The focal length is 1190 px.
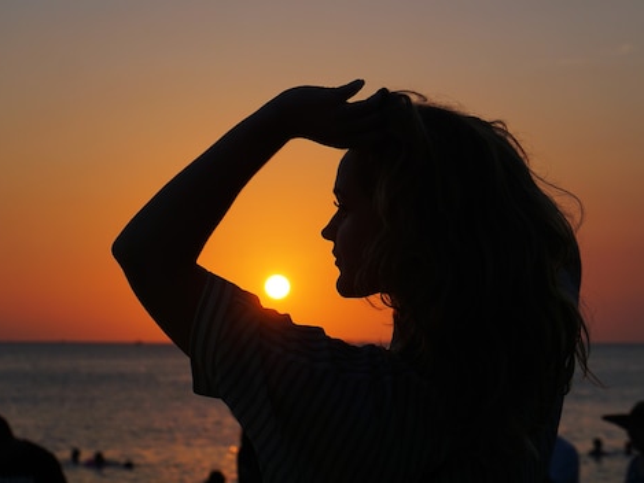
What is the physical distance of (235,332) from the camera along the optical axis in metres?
1.63

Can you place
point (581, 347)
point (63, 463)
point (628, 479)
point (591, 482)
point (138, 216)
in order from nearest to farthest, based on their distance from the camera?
point (138, 216), point (581, 347), point (628, 479), point (591, 482), point (63, 463)

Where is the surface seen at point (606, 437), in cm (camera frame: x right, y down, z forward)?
(1508, 1038, 6308)

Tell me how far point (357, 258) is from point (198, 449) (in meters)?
56.2

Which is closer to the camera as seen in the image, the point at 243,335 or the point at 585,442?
the point at 243,335

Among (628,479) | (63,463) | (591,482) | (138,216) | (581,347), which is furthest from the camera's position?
(63,463)

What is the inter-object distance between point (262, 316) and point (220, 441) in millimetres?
60162

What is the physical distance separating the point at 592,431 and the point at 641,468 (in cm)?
6108

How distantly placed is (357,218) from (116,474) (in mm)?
46048

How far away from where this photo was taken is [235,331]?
163cm

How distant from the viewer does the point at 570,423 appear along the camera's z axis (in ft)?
241

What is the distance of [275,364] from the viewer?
163 cm

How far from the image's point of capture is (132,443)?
60482 millimetres

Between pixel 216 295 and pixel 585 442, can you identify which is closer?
pixel 216 295

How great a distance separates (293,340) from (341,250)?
0.20 metres

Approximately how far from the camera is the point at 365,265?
5.67 ft

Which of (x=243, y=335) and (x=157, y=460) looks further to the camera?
(x=157, y=460)

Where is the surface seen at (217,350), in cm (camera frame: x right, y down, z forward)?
(-14, 15, 164)

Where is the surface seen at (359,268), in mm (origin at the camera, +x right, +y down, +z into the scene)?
(55, 40, 1768)

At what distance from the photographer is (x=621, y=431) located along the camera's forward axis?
66.6 m

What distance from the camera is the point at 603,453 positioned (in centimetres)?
5300

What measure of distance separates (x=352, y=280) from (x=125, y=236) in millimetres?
360

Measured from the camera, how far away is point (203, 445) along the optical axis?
192 feet
